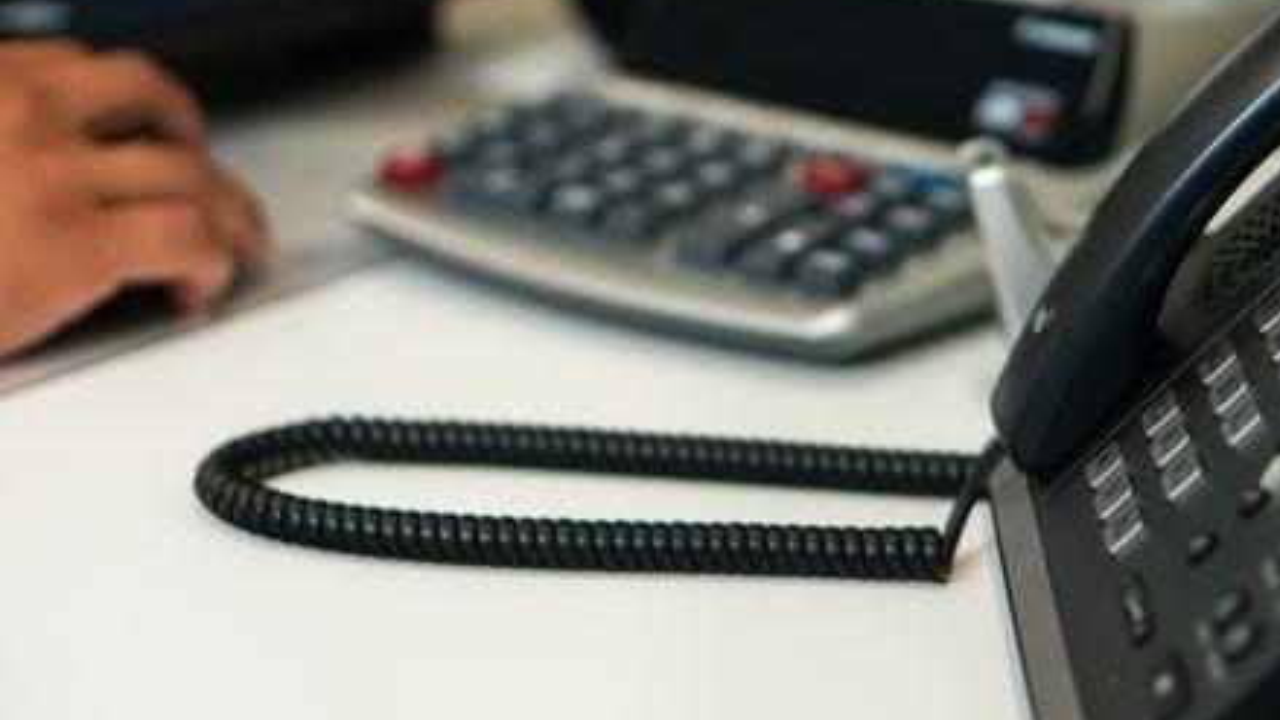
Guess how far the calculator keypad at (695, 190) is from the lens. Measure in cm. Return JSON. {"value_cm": 112.2}
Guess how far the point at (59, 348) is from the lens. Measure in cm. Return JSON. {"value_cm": 107.3}
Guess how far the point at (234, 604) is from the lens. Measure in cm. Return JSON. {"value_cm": 92.2}
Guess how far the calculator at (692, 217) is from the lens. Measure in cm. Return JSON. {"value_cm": 111.3}
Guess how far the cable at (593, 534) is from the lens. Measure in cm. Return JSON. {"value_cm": 93.6}
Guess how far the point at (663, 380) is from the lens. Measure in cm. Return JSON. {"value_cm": 105.6}
